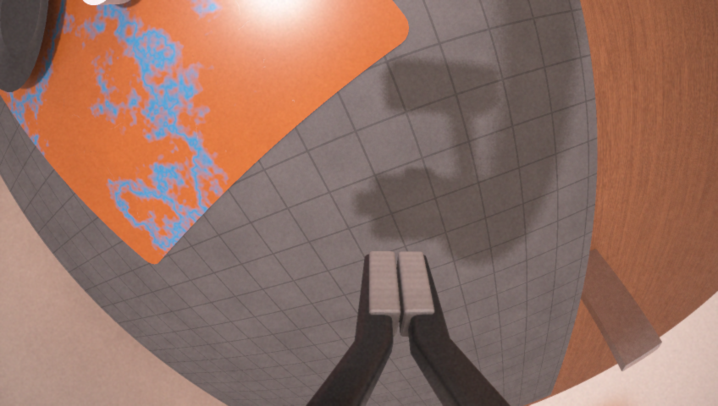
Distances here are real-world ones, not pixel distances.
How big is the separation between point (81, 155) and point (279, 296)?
0.713 ft

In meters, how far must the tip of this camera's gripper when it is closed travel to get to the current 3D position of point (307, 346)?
0.261

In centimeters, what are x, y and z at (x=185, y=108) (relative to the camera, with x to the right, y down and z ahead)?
(-11.1, -6.0, 16.8)

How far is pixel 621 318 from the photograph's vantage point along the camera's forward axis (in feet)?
3.497

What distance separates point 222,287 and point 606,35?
1.527m

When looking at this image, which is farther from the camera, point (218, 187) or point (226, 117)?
point (218, 187)

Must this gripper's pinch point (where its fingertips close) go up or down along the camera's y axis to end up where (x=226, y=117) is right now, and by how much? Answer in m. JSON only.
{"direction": "up", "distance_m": 0.072}

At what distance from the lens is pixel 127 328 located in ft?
1.017

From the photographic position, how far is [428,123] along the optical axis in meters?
0.180

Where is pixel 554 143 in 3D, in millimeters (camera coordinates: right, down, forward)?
(139, -43, 185)

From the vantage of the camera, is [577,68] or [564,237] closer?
[577,68]

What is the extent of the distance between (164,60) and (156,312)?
0.907 feet

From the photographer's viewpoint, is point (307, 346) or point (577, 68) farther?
point (307, 346)

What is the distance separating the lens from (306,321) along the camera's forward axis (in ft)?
0.919

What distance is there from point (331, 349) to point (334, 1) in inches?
12.53

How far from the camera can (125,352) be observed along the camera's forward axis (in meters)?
0.441

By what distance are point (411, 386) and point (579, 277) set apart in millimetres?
261

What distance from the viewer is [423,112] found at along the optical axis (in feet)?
0.577

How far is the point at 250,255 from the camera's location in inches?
9.21

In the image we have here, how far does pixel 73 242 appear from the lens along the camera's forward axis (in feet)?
0.755

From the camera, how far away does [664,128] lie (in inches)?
41.17

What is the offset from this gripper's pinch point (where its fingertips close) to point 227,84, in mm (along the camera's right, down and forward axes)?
(-90, -90, 69)

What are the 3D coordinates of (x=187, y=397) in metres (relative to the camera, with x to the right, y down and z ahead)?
(-0.399, 0.453, 0.535)

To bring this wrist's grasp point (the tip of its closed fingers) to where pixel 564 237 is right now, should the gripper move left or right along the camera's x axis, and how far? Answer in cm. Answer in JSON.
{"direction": "right", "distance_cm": 17.3}

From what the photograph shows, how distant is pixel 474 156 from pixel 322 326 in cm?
21.0
